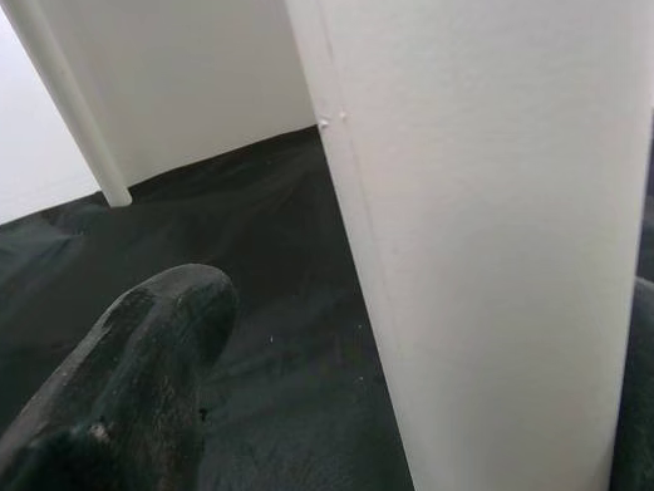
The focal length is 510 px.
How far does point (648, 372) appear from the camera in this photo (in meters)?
0.066

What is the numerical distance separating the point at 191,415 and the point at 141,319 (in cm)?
1.6

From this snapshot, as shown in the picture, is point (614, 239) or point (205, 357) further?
point (205, 357)

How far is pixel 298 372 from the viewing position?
0.312 meters

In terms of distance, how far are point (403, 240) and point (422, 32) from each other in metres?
0.024

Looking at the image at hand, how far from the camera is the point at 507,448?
0.070m

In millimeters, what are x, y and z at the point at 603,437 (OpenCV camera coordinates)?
(38, 26, 70)

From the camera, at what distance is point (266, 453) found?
0.263m

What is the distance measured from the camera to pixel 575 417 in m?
0.067

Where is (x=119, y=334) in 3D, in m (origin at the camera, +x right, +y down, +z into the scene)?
(-0.028, 0.012, 0.069)

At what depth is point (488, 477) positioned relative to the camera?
0.242 ft

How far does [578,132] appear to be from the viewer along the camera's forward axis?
54 millimetres

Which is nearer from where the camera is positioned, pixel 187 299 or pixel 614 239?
pixel 614 239

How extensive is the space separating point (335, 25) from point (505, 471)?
6.4 cm

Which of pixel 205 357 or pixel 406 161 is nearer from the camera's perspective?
pixel 406 161

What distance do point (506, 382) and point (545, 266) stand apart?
1.6 cm

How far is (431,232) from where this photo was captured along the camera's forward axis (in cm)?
6.1

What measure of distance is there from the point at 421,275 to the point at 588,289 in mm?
20

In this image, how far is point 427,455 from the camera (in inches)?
3.05

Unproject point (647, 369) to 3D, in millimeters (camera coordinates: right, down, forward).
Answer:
(42, 16, 66)
